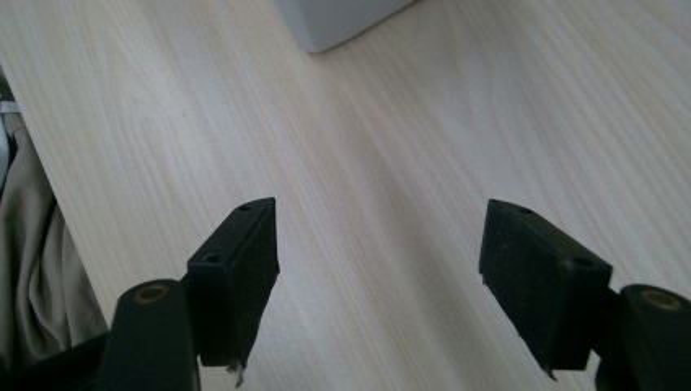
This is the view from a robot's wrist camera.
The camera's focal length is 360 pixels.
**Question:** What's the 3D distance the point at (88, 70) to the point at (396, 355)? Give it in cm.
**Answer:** 25.1

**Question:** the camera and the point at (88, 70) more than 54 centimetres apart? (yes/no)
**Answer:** No.

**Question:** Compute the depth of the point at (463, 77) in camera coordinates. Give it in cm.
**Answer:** 20.0

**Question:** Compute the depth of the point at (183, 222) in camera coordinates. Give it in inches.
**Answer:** 8.2

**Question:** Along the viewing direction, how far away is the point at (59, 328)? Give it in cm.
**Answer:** 29.8

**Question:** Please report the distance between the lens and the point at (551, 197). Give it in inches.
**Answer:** 7.5

